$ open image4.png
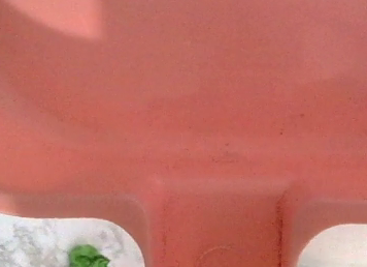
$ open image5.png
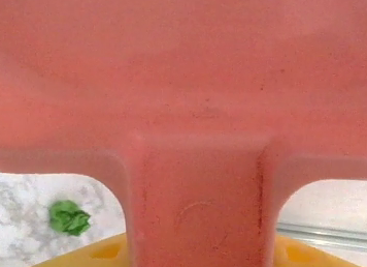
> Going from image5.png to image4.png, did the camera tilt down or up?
up
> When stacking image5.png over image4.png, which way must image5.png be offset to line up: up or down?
down
